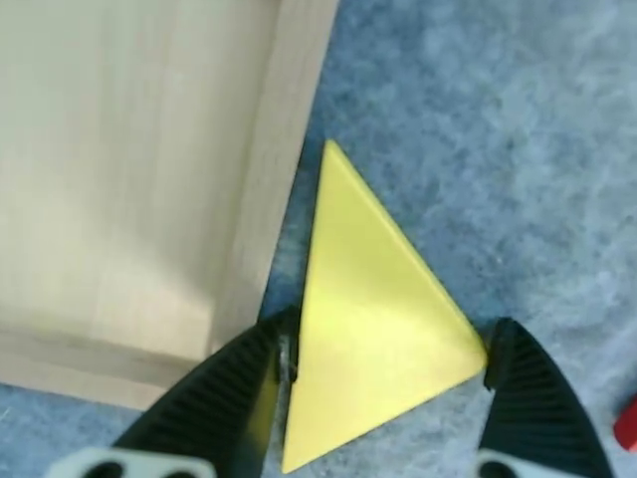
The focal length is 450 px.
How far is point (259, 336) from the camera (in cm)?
10.5
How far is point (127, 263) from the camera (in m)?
0.11
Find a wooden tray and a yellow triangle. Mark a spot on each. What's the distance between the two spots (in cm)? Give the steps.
Wooden tray: at (153, 115), depth ≈ 9.5 cm
Yellow triangle: at (388, 343), depth ≈ 11.2 cm
Gap across the image ≈ 7.4 cm
Depth gap = 11.2 - 9.5 = 1.7 cm
Distance = sqrt(gap across the image^2 + depth gap^2) = sqrt(7.4^2 + 1.7^2) = 7.6 cm
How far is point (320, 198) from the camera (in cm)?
9.9
